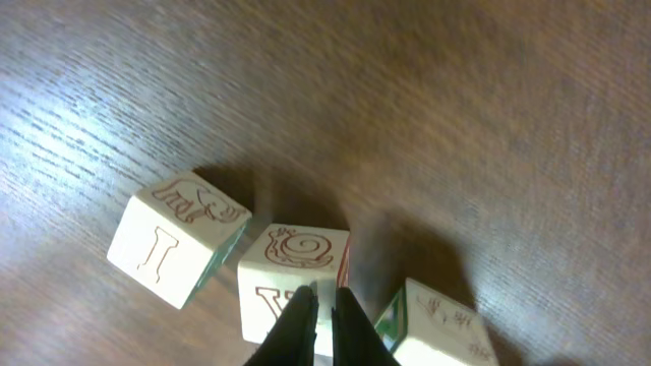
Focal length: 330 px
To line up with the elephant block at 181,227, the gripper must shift left.
